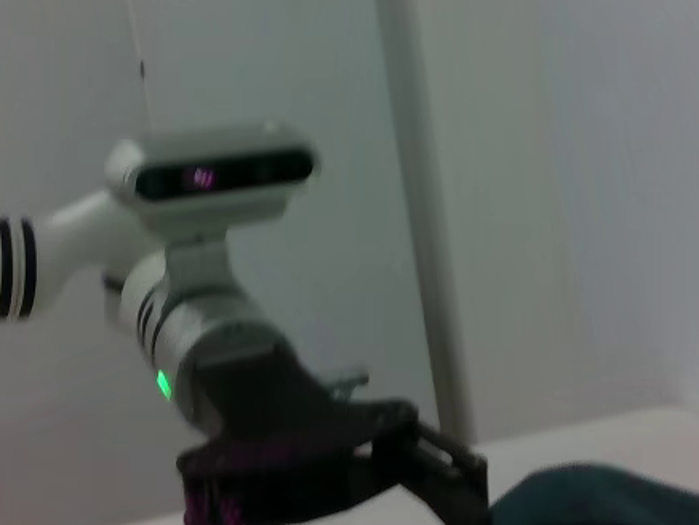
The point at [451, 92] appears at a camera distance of 123.6 centimeters.
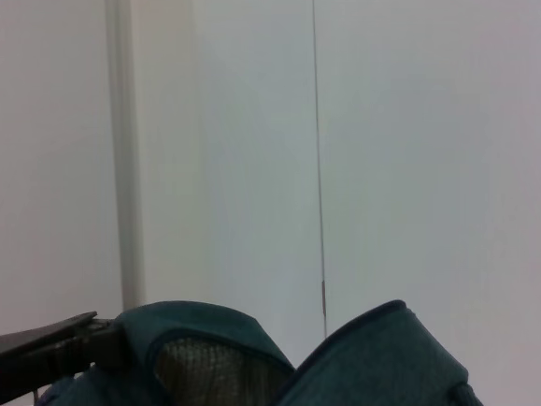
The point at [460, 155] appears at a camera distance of 53.2 centimeters.
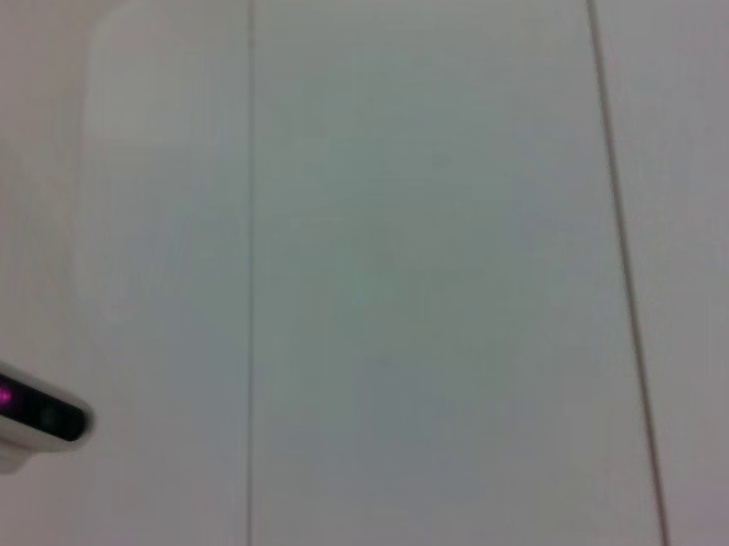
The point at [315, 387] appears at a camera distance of 67.3 centimeters.
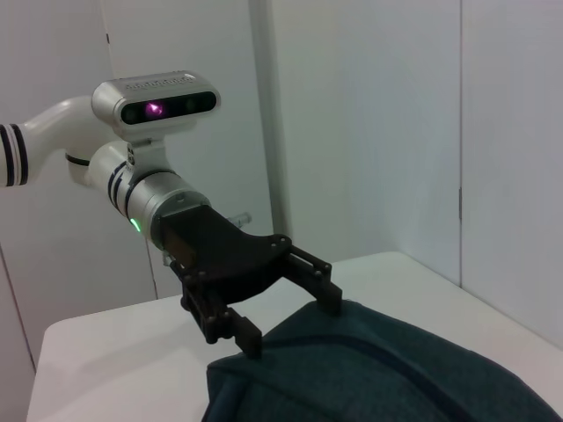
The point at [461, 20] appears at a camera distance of 65.2 centimeters.
